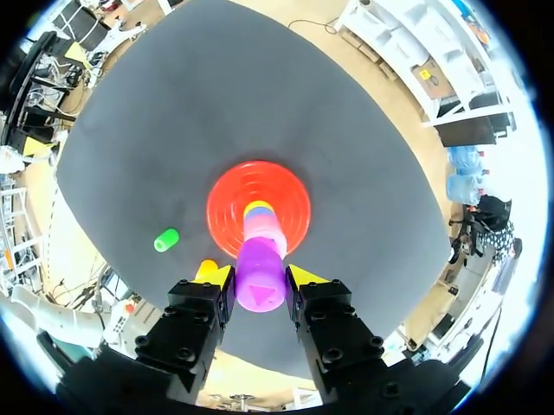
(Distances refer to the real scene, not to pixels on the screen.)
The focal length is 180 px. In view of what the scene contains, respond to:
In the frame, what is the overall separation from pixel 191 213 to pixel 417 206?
0.50 meters

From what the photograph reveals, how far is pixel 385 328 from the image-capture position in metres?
0.39

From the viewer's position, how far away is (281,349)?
0.36m

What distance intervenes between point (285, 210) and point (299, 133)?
133 mm

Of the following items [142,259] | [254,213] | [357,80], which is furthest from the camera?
[357,80]

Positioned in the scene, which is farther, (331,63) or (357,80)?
(357,80)

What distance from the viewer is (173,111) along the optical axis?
272 mm

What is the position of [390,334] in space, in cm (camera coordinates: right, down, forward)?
(43.8, 46.8, 40.2)

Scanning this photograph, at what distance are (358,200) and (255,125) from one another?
0.760ft

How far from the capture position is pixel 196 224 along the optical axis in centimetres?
30.3

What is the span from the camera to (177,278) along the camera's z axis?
314mm

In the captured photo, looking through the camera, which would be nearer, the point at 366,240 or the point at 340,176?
the point at 340,176

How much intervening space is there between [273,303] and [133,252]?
350 mm

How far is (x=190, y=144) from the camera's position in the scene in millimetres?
284

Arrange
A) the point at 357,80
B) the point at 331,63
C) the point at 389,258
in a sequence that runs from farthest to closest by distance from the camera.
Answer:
the point at 357,80
the point at 389,258
the point at 331,63

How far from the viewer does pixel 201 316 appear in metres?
0.07

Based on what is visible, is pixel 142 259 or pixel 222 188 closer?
pixel 222 188

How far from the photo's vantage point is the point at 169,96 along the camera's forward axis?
265 millimetres

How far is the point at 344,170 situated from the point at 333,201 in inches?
2.34

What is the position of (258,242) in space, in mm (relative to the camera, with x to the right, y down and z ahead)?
(-6, 32, 143)

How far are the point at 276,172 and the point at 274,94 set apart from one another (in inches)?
5.61

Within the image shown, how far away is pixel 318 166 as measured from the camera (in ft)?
1.00

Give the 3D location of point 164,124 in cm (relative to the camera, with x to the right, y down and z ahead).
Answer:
(-18.4, -14.2, 27.4)
